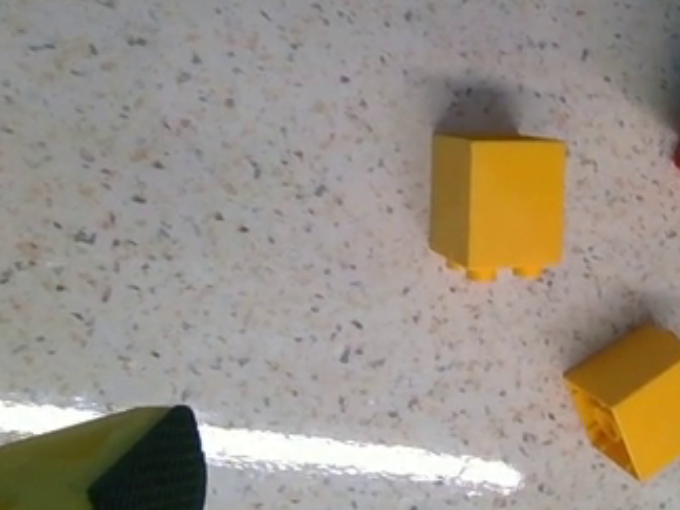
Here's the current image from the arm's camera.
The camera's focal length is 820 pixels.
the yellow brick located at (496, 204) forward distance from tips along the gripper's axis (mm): 141
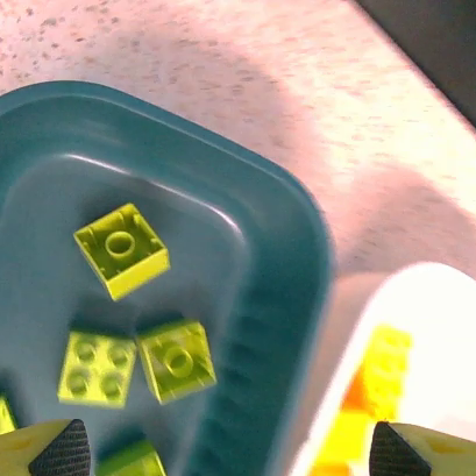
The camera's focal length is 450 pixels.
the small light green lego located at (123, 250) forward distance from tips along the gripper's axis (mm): 128
